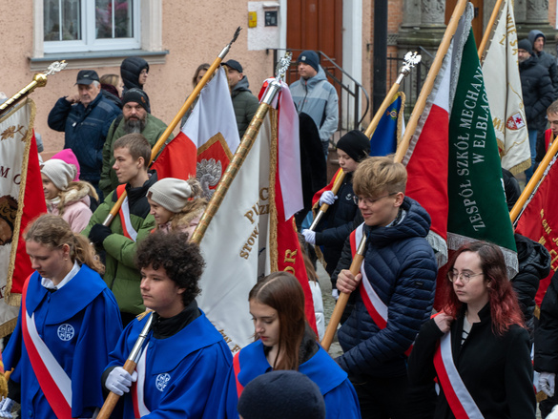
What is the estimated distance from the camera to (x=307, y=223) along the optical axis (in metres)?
9.44

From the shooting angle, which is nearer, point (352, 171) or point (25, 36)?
point (352, 171)

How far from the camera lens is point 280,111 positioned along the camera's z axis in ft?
19.0

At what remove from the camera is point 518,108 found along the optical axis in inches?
322

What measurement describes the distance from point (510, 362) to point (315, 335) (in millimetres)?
782

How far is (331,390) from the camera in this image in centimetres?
383

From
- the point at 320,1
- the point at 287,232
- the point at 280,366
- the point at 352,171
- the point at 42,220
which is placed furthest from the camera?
the point at 320,1

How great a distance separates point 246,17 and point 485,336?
1145cm

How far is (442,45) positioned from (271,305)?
2337 mm

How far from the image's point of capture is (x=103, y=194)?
29.4 ft

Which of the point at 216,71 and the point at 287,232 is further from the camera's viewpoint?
the point at 216,71

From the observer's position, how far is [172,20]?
14.3 m

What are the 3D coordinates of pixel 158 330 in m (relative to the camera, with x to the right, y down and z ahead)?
(-0.47, 0.47, 4.16)

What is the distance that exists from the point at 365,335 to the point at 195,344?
1.15 m

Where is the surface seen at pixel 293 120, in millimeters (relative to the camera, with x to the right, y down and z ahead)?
(79, -487, 5871)

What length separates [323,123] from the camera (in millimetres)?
11478

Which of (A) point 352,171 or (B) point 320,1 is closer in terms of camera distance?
(A) point 352,171

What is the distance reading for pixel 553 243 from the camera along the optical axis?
6.62 metres

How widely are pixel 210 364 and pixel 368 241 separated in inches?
49.1

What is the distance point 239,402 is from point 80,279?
80.7 inches

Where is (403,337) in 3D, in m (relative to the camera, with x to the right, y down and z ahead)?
(0.55, 0.57, 4.74)

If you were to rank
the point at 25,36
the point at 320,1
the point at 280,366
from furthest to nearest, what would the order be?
the point at 320,1
the point at 25,36
the point at 280,366

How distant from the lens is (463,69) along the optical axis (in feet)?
19.1
